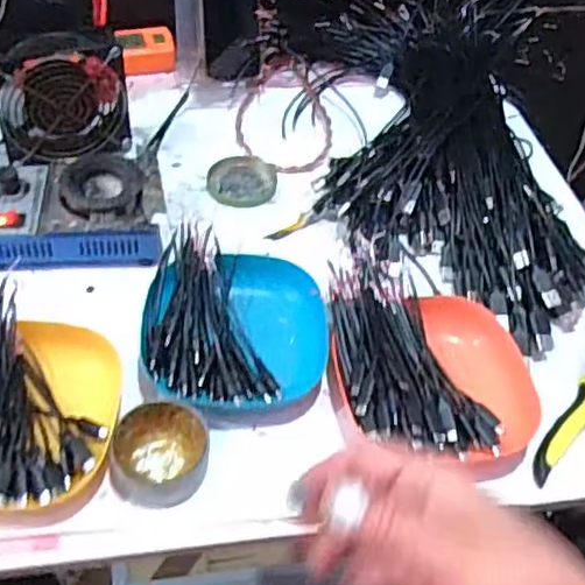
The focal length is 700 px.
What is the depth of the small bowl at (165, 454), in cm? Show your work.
Endpoints: (159, 401), (159, 507)
Real span ≈ 7.2 cm
Apparent span = 507 − 401 = 106 px
Depth = focal length × real span / apparent span = 700 × 7.2 / 106 = 47.5 cm
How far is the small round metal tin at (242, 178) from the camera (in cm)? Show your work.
Endpoints: (206, 181), (277, 181)
Real span ≈ 7.0 cm
Apparent span = 277 − 206 = 71 px
Depth = focal length × real span / apparent span = 700 × 7.0 / 71 = 69.0 cm
